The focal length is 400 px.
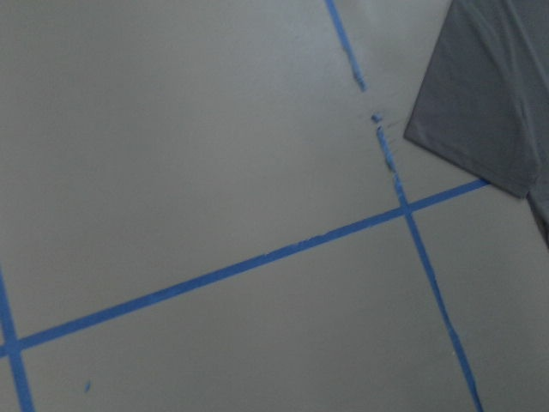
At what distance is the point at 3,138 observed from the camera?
369mm

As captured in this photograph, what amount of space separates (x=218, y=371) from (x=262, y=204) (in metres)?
0.166

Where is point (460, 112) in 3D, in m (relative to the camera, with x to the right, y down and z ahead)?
(0.228, -0.117, 0.490)

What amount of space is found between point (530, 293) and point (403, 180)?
0.659 ft

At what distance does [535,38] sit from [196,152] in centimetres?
48.9

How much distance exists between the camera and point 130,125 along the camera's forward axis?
39.8 cm

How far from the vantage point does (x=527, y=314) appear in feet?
1.502

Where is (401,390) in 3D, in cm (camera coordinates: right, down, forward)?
(13.0, 18.8, 40.9)

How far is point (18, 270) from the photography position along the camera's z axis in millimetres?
352

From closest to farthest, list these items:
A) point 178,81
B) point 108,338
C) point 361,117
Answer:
point 108,338, point 178,81, point 361,117

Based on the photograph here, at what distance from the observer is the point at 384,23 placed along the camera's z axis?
489 millimetres

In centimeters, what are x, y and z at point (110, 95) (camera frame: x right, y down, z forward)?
(-16.5, -11.3, 39.9)

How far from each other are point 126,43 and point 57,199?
175 millimetres

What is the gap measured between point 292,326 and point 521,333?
0.270 m

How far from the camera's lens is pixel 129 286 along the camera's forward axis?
0.370 m

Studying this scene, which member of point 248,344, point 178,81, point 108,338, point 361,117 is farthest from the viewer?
point 361,117

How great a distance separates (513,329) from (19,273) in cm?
51.2

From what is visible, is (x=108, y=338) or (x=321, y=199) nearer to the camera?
(x=108, y=338)

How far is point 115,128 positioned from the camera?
39.4 cm

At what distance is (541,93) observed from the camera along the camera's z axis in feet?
1.719

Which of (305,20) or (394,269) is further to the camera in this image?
(305,20)

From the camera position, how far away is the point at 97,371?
1.154 ft
